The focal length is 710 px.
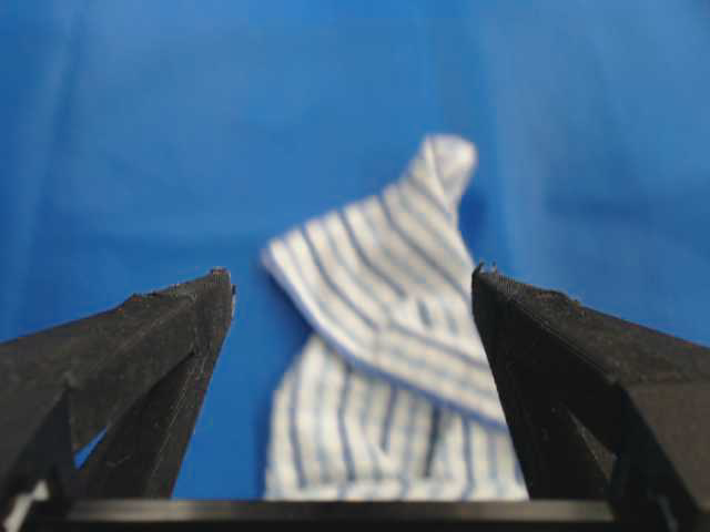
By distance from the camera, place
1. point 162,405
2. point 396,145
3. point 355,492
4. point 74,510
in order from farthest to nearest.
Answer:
point 396,145 > point 355,492 > point 162,405 > point 74,510

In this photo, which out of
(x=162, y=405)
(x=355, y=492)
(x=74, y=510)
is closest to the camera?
(x=74, y=510)

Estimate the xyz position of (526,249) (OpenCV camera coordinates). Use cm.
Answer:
(11.9, -0.7, 45.6)

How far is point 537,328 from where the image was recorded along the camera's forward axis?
4.71 inches

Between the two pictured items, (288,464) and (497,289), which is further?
(288,464)

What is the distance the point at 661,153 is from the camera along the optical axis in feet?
1.609

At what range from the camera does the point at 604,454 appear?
0.124m

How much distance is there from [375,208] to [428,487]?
0.569 ft

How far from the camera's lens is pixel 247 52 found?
547mm

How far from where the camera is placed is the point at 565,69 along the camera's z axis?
52.9 cm

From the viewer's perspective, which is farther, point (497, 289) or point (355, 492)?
point (355, 492)

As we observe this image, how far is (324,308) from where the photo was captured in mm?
425

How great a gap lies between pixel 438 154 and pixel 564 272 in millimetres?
109

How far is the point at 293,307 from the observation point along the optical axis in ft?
1.448

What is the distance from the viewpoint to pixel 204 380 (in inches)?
5.84

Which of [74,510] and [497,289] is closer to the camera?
[74,510]

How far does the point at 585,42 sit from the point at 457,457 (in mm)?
341

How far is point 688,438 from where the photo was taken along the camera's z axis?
8.7 centimetres

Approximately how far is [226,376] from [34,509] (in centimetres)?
33.9

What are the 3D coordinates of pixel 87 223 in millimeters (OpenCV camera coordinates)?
(-173, -26, 478)

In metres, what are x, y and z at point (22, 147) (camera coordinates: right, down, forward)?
(-0.232, -0.083, 0.511)

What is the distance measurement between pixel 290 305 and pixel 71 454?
0.351 metres

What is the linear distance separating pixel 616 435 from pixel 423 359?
31.3 centimetres
